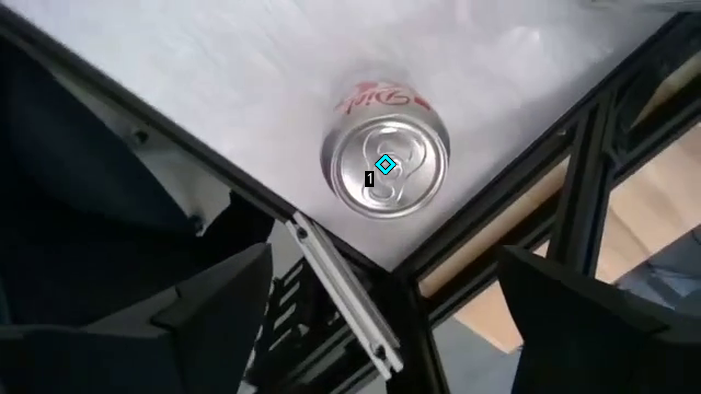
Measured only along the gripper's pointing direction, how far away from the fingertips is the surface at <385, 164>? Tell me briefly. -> About 6.4 cm along the axis.
